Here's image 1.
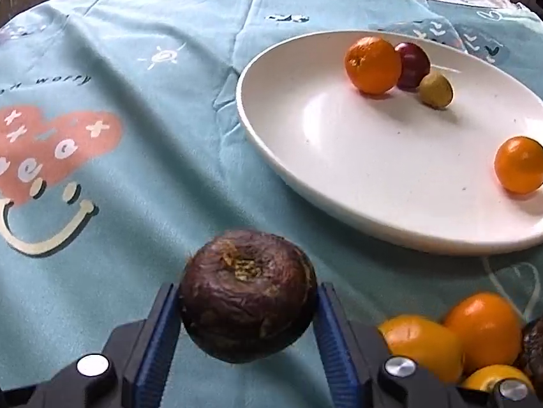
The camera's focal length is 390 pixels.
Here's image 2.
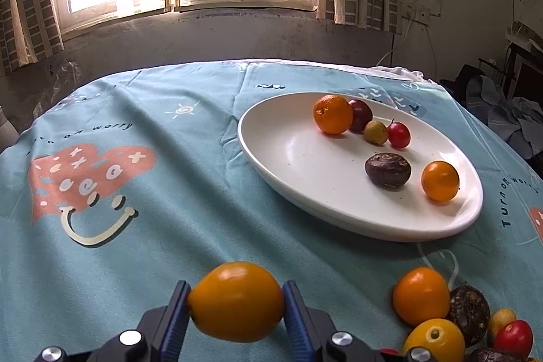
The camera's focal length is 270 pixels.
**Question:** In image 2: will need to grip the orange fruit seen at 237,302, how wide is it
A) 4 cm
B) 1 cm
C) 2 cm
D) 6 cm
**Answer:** A) 4 cm

